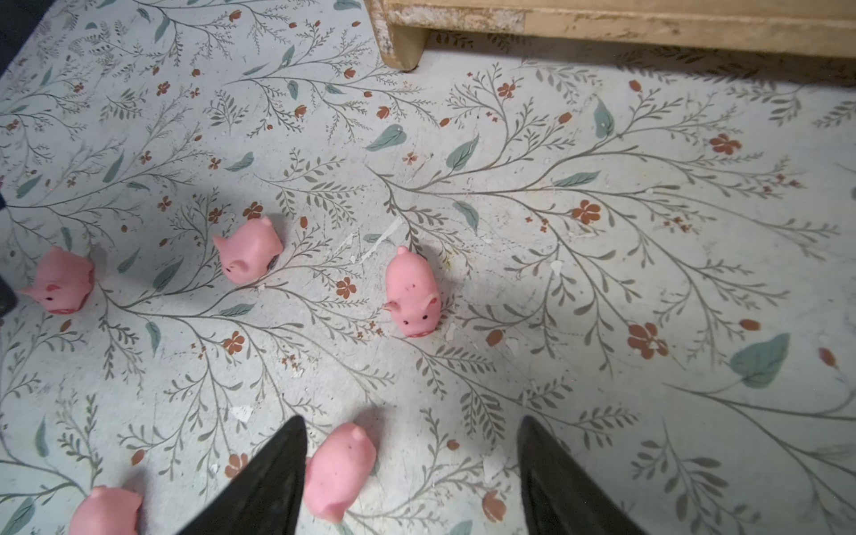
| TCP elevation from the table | 3 inches. |
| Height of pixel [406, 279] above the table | 1 inch. |
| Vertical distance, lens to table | 7 inches. |
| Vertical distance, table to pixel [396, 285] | 1 inch. |
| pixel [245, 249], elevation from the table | 1 inch. |
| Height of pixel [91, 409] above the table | 0 inches. |
